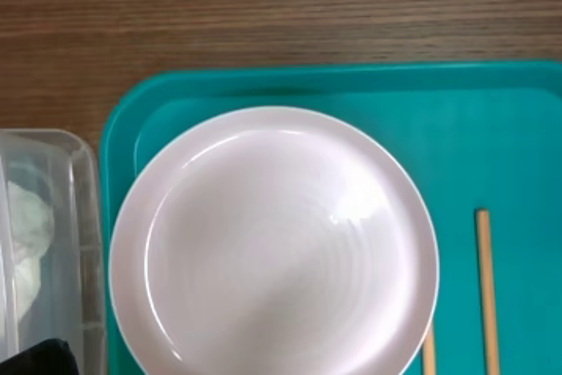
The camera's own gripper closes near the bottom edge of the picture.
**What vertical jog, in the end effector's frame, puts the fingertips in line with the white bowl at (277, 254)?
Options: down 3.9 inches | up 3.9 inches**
down 3.9 inches

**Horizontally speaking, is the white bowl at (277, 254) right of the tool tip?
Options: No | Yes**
No

